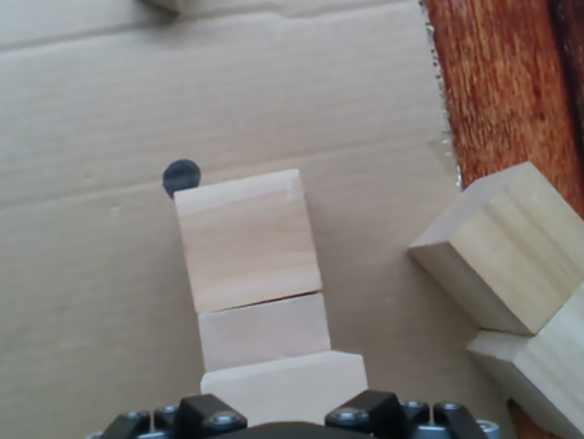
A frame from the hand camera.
Please tell me the depth of the spot at (265, 299) as seen from the camera.
I'd estimate 295 millimeters.
Give me the depth of the spot at (511, 213).
About 305 millimeters.
What's the depth of the spot at (170, 64) in this frame?
Its depth is about 365 millimeters.
What distance separates the spot at (34, 160) from the camera?
I'd estimate 361 millimeters.
How far from the camera would you say the spot at (362, 303) is?
Depth: 357 millimeters.
